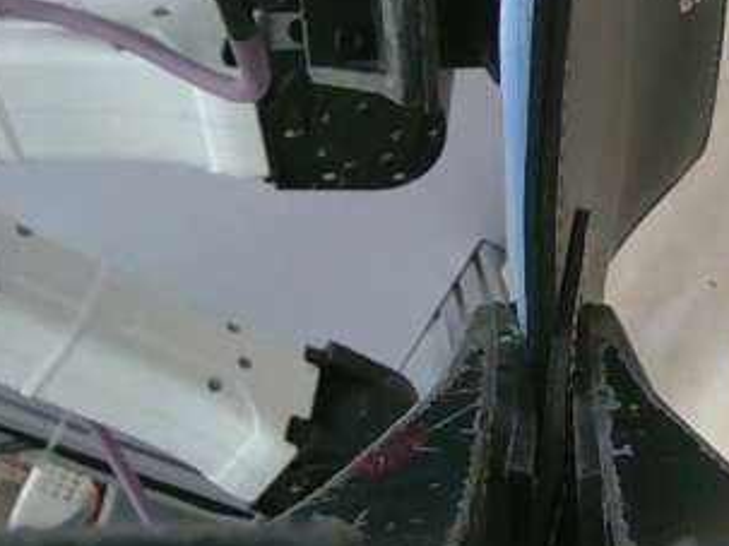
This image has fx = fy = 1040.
Out of the point at x=402, y=246 and the point at x=241, y=388, closest to the camera is the point at x=241, y=388.
Out of the point at x=256, y=224 and the point at x=227, y=92, closest to the camera is the point at x=227, y=92.
Out of the point at x=135, y=335 and the point at x=159, y=198, closest to the camera is the point at x=135, y=335.
From the look of it, the point at x=22, y=196 is 31.8 inches from the camera.
